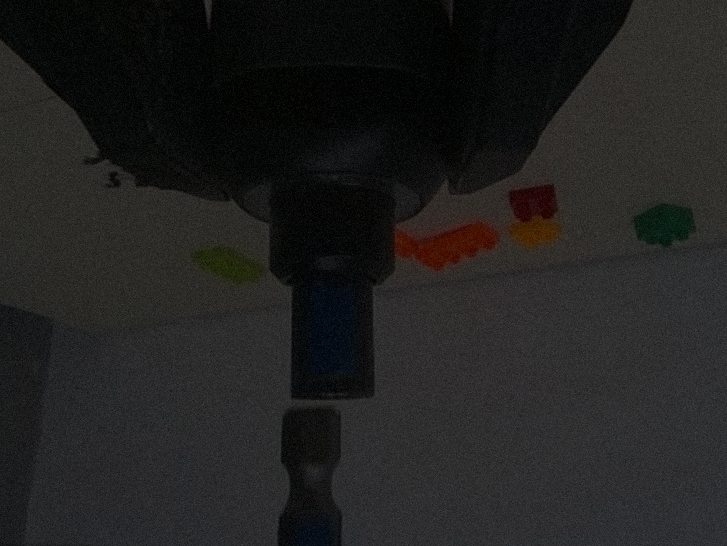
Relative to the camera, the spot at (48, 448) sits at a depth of 79.4 cm.
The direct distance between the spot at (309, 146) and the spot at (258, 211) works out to 1.5 cm.
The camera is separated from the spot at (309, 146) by 7.9 cm.
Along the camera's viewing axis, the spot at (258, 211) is 9.1 cm out.
